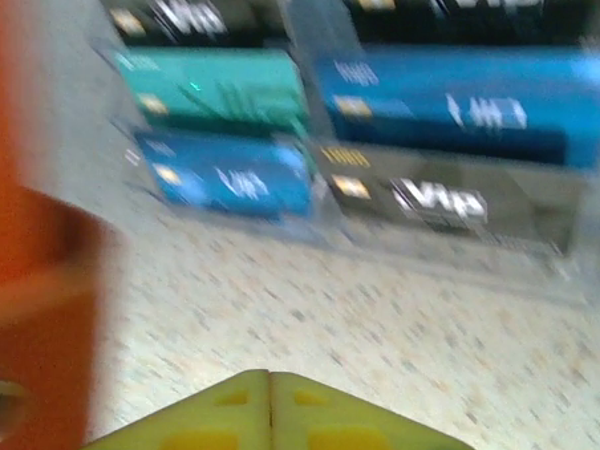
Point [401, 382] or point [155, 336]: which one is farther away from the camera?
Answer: Point [155, 336].
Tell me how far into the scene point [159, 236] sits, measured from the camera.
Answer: 26.5 cm.
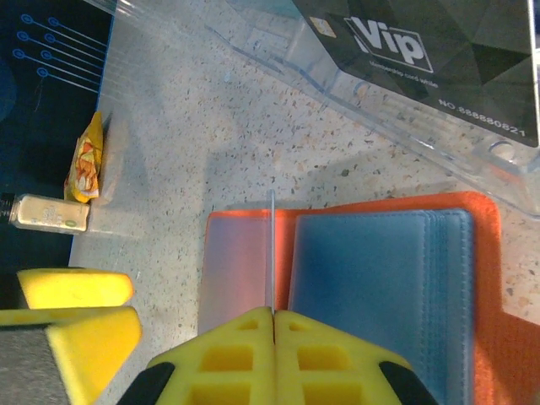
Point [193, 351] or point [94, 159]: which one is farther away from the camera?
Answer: Point [94, 159].
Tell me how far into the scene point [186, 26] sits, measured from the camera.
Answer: 31.9 cm.
